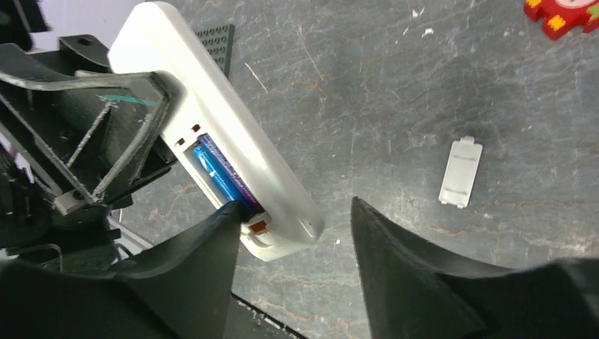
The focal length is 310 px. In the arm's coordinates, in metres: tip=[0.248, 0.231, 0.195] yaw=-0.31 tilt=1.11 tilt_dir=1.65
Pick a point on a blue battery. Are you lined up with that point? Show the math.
Blue battery: pixel (234, 195)
Where the gripper would land if lowered vertically: (295, 205)
Gap right in the picture: about -0.016 m
Gap up in the picture: about 0.004 m
Picture right, in the arm's axes = (cos(yaw), sin(yaw)) = (cos(-0.31), sin(-0.31)) = (0.952, -0.305)
Picture up, in the arm's axes = (-sin(yaw), cos(yaw)) = (0.305, 0.952)
Move = gap right * picture right + gap up * picture up = -0.016 * (0.952, -0.305) + 0.004 * (0.305, 0.952) = (-0.014, 0.009) m
Target = tip + move = (0.248, 0.231) + (-0.014, 0.009) = (0.234, 0.240) m
Distance to move = sqrt((-0.014)^2 + 0.009^2) = 0.017 m
Lined up (within 0.02 m)? 0.017 < 0.02, so yes
